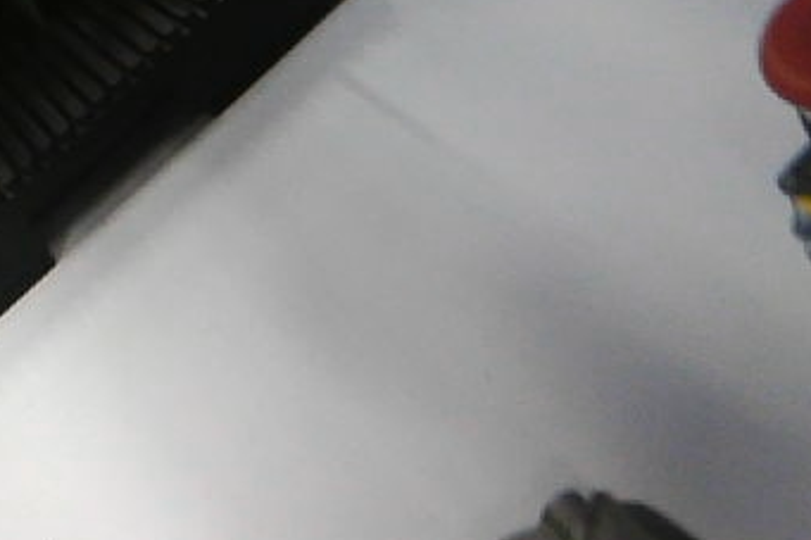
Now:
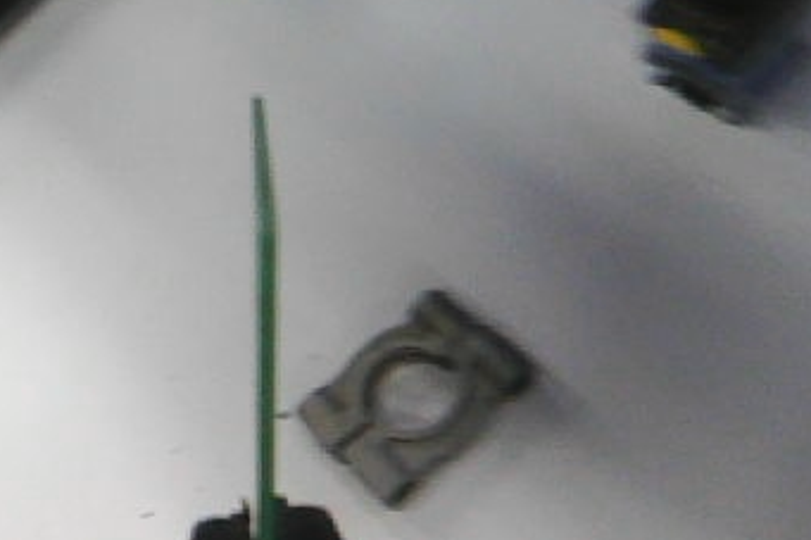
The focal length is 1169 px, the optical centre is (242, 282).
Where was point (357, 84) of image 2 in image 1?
[482, 255]
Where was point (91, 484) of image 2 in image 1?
out of view
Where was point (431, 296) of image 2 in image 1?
[566, 497]
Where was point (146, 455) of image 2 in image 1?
out of view
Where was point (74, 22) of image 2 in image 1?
[197, 186]
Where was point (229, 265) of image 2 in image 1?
[342, 445]
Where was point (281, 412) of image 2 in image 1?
out of view
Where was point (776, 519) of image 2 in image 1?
out of view
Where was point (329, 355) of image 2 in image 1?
out of view
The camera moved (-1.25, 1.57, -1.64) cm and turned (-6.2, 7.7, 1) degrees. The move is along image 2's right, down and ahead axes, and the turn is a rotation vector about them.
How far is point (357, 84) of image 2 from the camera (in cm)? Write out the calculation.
Same point in image 1: (482, 255)
Lens distortion: small
With the camera's turn undone = (482, 255) rotated by (6.2, -7.7, -1) degrees = (321, 126)
Parallax in y = 126 - 84 = 42 px
Pixels from centre = 126 - 282 = -156 px
Depth = (focal length * move down - pixels from centre * move ahead) / parallax = (1169 * 1.57 - (-156) * (-1.64)) / 42 = (1835.33 - 255.84) / 42 = 1579.49 / 42 = 37.6 cm
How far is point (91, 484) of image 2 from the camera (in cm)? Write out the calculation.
Same point in image 1: out of view, so can't triangulate
Estimated depth ≈ 35.0 cm
